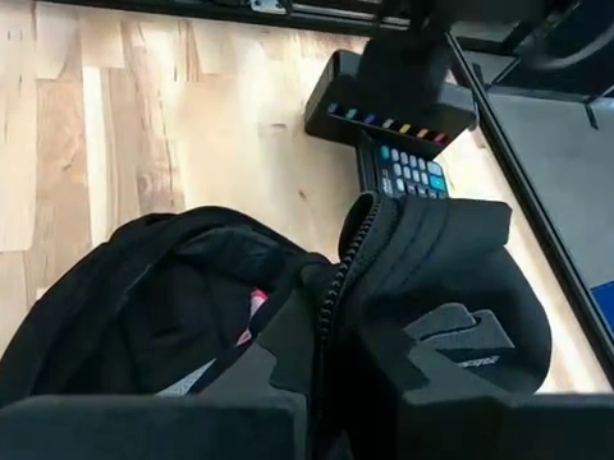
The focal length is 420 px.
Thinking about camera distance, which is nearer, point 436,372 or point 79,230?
point 436,372

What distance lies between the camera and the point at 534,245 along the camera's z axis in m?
0.567

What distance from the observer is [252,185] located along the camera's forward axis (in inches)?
17.49

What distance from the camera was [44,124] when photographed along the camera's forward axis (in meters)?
0.385

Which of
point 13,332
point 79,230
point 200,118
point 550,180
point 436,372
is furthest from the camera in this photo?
point 550,180

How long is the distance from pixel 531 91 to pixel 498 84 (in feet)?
0.809

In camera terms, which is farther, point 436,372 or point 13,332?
point 13,332

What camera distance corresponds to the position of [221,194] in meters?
0.425

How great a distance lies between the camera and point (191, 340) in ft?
1.090

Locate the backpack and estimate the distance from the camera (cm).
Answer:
(125, 307), 32.8 cm

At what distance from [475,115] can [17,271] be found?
0.482m

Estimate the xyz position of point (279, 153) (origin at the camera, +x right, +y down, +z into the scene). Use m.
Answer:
(-0.032, -0.087, 0.477)

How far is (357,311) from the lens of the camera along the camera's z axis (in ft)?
0.295

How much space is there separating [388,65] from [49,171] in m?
0.347

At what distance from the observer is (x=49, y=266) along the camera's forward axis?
33.3 centimetres

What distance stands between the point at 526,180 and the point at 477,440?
2.072ft

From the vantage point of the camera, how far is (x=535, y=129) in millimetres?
2396

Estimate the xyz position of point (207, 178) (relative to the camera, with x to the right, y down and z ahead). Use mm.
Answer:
(-103, -54, 427)

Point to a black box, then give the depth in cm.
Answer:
[383, 105], 46.6 cm
